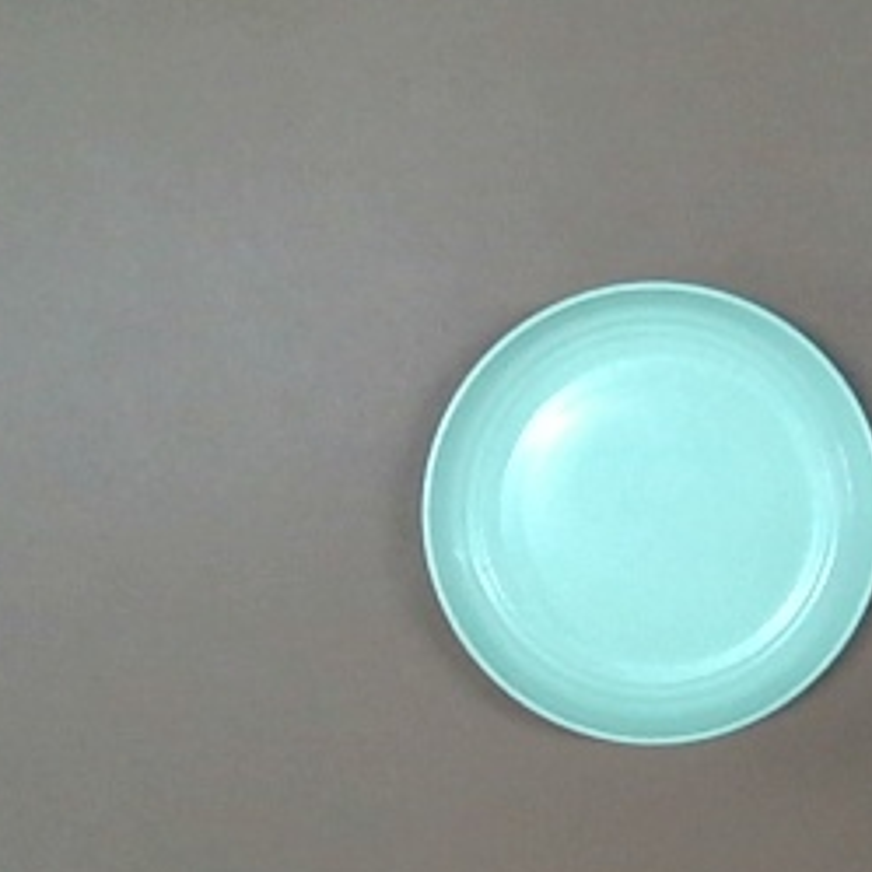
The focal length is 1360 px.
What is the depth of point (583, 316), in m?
0.587
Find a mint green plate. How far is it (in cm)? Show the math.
Location: (656, 478)
Edge pixels: (654, 285), (654, 744)
Size in the image = 744 − 285 = 459 px
True size ≈ 20.0 cm
Distance from the camera = focal length × true size / size in the image = 1360 × 20.0 / 459 = 59.3 cm
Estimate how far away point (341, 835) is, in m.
0.626
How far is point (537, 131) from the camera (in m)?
0.596
